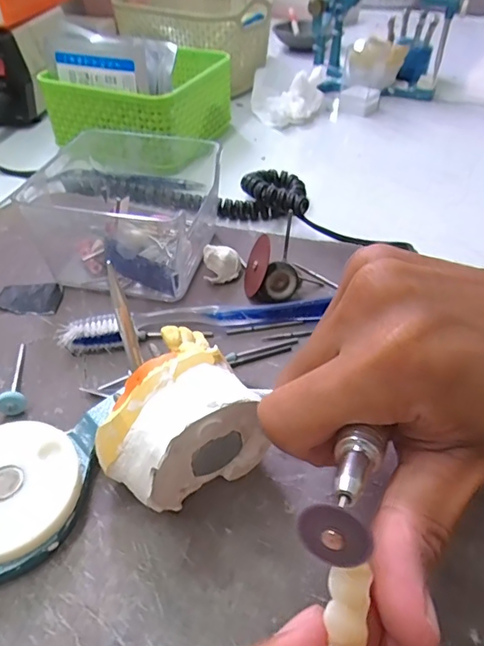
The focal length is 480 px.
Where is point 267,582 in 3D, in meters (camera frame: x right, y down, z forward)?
(0.009, 0.095, 0.178)

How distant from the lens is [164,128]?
380mm

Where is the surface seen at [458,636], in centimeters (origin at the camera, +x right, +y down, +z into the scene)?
(7.3, 10.6, 16.5)

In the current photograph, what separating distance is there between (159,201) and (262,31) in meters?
0.291

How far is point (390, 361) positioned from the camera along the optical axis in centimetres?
13.0

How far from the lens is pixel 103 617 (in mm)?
169

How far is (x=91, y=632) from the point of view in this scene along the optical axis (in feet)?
0.544

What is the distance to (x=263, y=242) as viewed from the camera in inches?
11.19

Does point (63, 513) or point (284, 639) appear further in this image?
point (63, 513)

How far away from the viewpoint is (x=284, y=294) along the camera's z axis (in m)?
0.283

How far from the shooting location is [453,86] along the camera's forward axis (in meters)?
0.557

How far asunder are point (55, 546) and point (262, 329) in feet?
0.473

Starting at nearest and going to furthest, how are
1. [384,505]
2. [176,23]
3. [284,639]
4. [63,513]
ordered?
[284,639], [384,505], [63,513], [176,23]

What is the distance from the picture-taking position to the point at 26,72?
451mm

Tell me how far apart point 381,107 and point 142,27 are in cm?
27.4

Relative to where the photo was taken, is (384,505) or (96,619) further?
(96,619)

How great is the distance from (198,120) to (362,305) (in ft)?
1.081

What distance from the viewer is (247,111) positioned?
501 millimetres

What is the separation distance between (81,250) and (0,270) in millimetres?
55

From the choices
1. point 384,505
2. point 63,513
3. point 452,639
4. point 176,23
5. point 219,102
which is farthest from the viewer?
point 176,23

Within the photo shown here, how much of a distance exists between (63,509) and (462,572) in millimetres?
151

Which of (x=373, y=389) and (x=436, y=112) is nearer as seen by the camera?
(x=373, y=389)

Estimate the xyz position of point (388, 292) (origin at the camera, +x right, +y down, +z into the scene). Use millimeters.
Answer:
(43, -9, 141)
